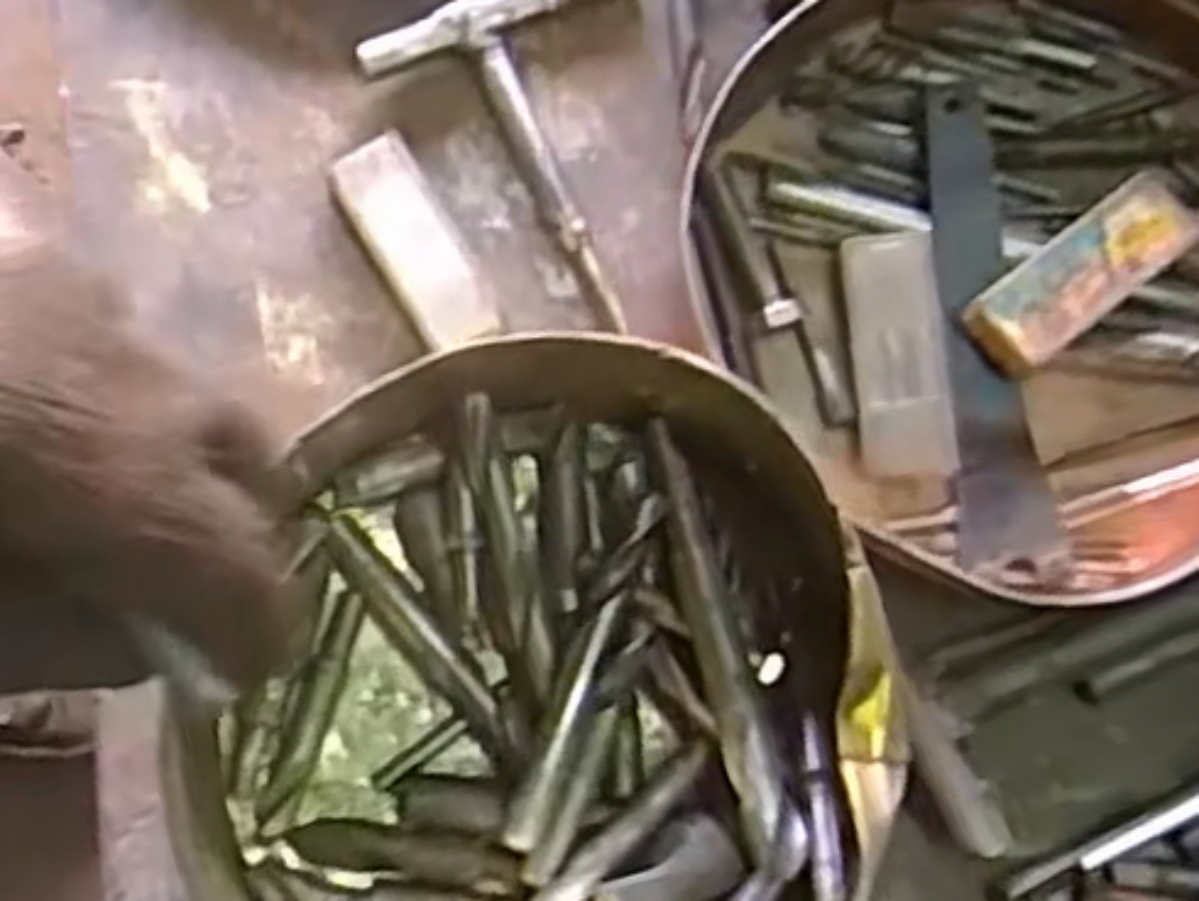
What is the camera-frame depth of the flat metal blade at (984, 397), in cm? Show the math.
Opposite edges: (975, 90), (1015, 569)
Physical size across the view: about 15.0 cm
Apparent size = sqrt((1015 - 975)^2 + (569 - 90)^2) = 481 px
Focal length: about 1450 px
Depth = focal length * physical size / apparent size = 1450 * 15.0 / 481 = 45.2 cm
